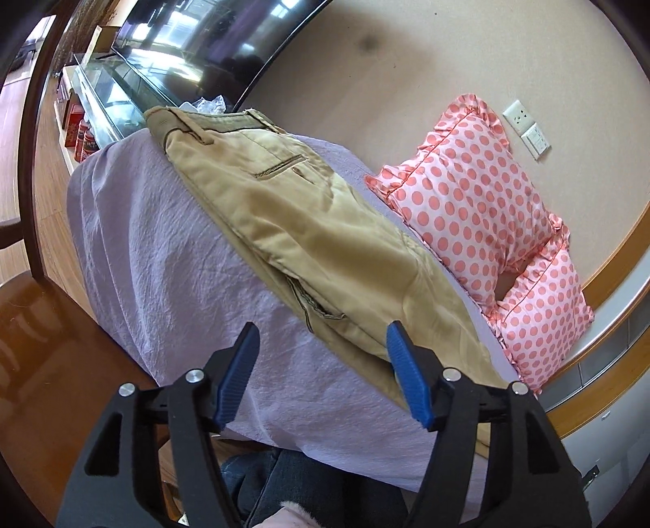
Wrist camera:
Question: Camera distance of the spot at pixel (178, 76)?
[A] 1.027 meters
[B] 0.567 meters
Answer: B

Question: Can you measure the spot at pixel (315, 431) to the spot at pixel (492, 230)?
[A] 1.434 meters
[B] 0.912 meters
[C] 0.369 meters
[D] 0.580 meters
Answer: D

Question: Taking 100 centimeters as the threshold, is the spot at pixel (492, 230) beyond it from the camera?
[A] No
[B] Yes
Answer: A

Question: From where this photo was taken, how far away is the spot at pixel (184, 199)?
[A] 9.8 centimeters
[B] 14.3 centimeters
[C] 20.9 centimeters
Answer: B

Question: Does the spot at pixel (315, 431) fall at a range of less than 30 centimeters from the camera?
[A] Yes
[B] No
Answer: A

